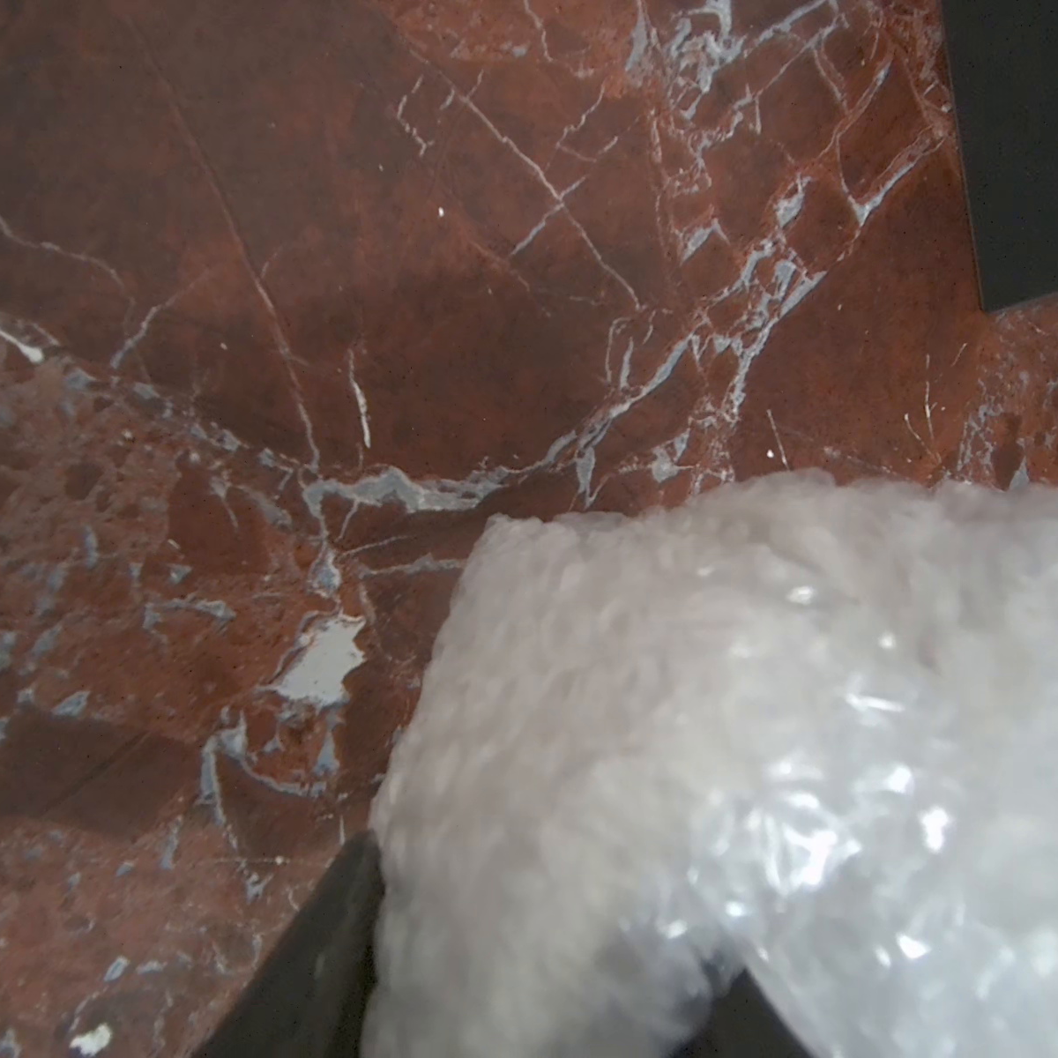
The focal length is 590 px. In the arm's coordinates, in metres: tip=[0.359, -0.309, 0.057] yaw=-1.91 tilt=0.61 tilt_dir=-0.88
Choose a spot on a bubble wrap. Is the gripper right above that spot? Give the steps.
Bubble wrap: at (984, 725)
Going straight down, the gripper lands at: (436, 768)
Gap right in the image ≈ 0.037 m
Gap up in the image ≈ 0.029 m
Image right, in the arm's axes = (cos(yaw), sin(yaw)) = (cos(-1.91), sin(-1.91)) = (-0.333, -0.943)
Image up, in the arm's axes = (-sin(yaw), cos(yaw)) = (0.943, -0.333)
Move = gap right × image right + gap up × image up = 0.037 × (-0.333, -0.943) + 0.029 × (0.943, -0.333) = (0.015, -0.045) m
Target = tip + move = (0.359, -0.309) + (0.015, -0.045) = (0.374, -0.354) m
Length of the move = √(0.015² + (-0.045)²) = 0.047 m
Lined up (within 0.02 m)? 0.047 ≥ 0.02, so no
